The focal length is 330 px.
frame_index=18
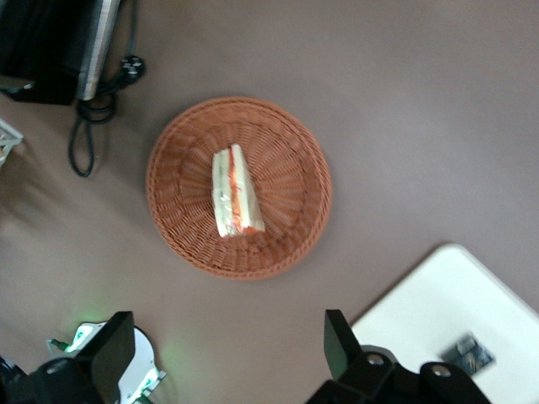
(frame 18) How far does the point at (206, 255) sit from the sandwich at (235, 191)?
15.2cm

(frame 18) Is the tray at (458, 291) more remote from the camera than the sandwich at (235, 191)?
yes

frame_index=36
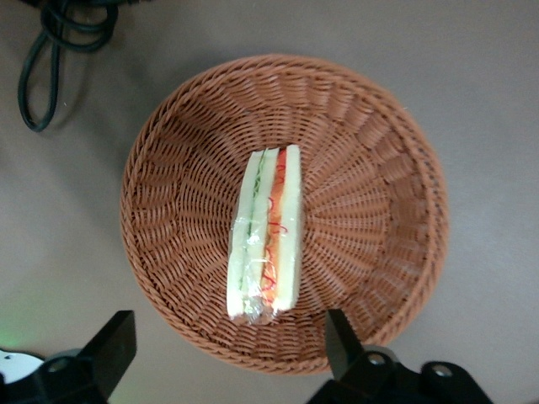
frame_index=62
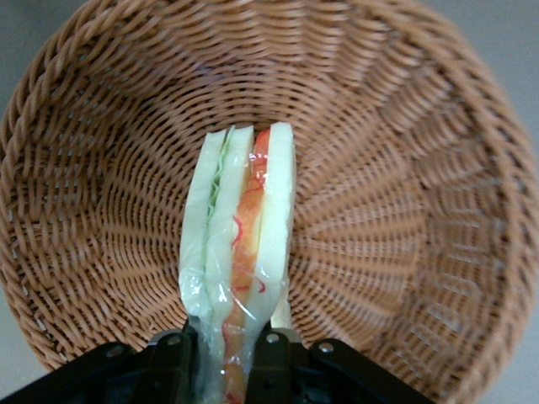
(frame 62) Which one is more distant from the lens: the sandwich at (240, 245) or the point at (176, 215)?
the point at (176, 215)

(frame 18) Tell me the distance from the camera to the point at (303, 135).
48.4cm

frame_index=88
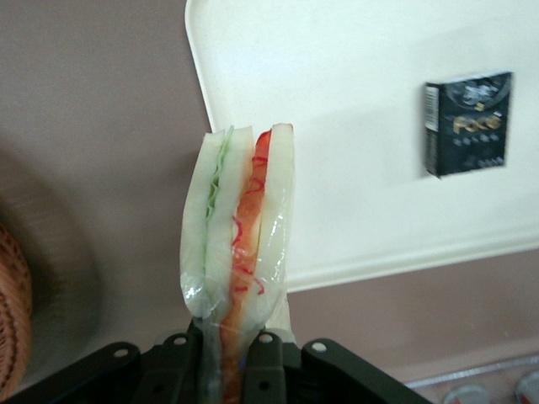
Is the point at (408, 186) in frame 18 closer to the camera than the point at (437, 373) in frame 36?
no

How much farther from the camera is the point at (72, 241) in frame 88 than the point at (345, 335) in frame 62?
8.0cm

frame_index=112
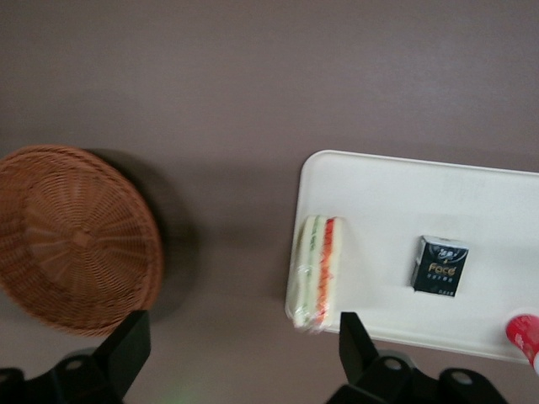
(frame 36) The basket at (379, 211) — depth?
31.2cm

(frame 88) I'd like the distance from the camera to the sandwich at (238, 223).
14.6cm

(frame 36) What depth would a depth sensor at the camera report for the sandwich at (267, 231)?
25.0cm

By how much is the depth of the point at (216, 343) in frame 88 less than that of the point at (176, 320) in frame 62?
11.1cm

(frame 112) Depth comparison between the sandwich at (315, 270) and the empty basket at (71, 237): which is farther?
the empty basket

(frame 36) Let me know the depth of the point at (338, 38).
29.9cm

